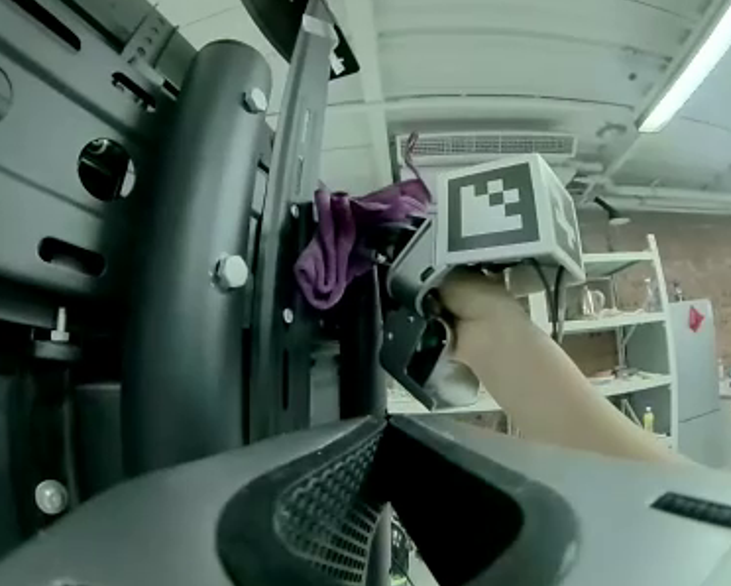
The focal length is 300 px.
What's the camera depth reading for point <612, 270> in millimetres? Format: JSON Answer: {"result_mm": 1948}
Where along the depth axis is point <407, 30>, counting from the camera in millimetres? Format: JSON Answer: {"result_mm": 1218}
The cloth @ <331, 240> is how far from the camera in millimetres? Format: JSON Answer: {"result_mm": 244}
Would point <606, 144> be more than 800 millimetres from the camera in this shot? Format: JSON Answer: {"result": true}
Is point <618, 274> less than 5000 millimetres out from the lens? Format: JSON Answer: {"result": true}
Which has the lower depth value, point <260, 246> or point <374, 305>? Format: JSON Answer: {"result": "point <260, 246>"}
